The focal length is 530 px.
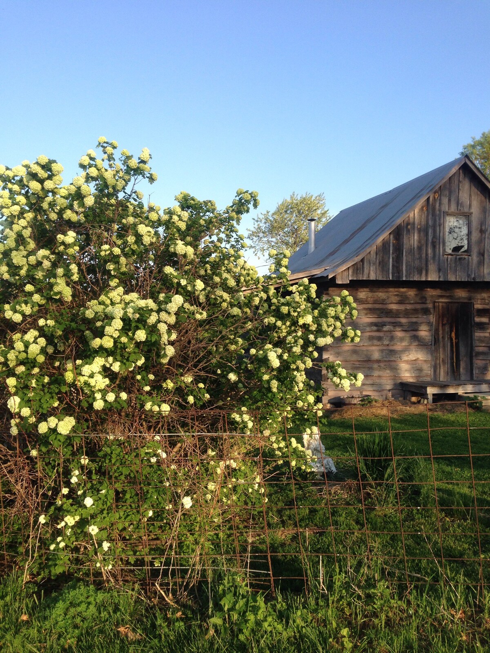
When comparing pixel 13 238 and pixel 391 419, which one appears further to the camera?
pixel 391 419

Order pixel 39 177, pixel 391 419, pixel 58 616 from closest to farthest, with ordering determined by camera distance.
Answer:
pixel 58 616 < pixel 39 177 < pixel 391 419

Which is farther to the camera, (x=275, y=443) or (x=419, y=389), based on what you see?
(x=419, y=389)

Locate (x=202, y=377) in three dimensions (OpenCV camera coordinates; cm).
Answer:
(-41, 50, 514)

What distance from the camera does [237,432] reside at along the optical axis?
16.4 feet

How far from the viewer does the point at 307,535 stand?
473cm

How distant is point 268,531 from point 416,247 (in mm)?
9500

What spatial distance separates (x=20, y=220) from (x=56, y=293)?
79cm

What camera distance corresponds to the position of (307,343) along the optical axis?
5336 mm

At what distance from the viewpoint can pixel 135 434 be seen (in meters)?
4.06

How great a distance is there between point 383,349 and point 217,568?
10.0m

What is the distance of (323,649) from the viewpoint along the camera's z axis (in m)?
2.97

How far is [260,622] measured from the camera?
3131 millimetres

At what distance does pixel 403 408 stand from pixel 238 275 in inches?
294

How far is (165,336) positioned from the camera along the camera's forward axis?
12.9ft

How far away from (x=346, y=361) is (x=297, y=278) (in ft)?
9.08

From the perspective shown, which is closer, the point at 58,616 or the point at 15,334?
the point at 58,616

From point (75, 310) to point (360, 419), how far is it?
7.71m

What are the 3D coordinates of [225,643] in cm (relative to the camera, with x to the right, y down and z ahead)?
(-11, 181, 304)

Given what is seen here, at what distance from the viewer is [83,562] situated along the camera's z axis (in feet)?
13.2

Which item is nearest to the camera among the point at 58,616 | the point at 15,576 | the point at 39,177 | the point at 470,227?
the point at 58,616

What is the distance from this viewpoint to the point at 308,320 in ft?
16.5

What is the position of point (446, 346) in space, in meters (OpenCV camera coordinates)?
(5.19, 0.52, 13.72)
